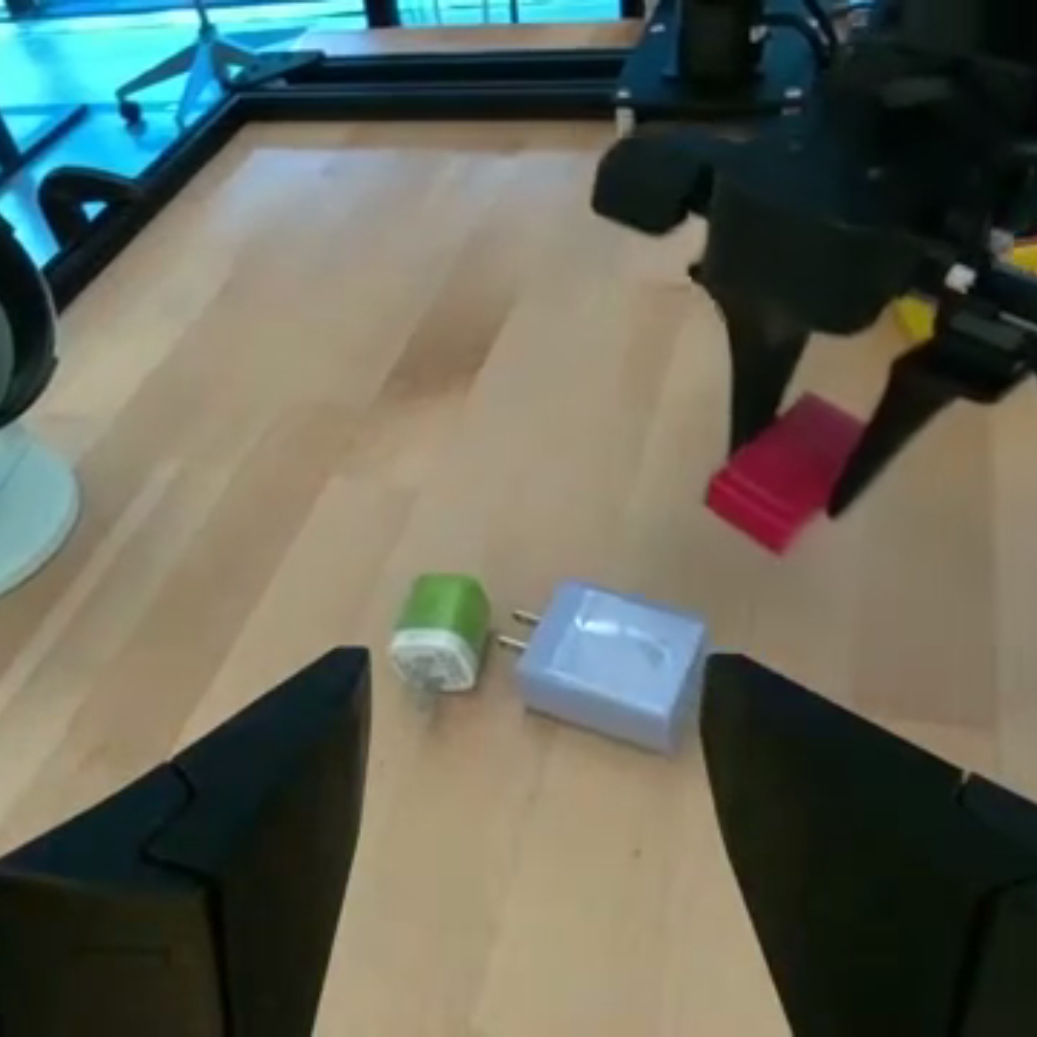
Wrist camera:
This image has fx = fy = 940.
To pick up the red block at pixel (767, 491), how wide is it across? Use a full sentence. The breadth of the red block at pixel (767, 491) is about 3 centimetres.
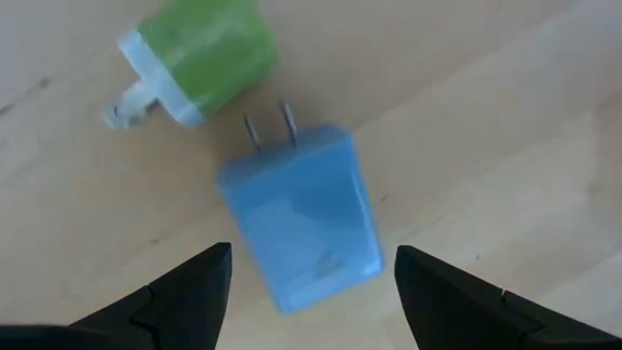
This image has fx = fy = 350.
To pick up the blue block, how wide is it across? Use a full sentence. The breadth of the blue block is about 4 centimetres.
